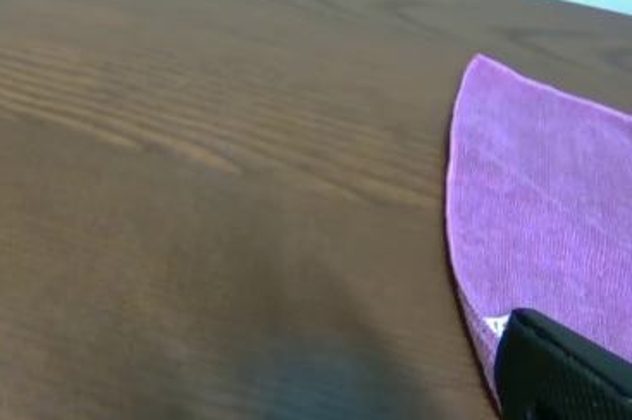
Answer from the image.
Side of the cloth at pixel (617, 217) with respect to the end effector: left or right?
Hmm, right.
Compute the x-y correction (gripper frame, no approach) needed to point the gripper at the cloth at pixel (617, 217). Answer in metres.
It's 0.235 metres to the right and 0.122 metres down in the gripper's frame.
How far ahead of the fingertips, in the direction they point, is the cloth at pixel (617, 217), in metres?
0.216 metres ahead.
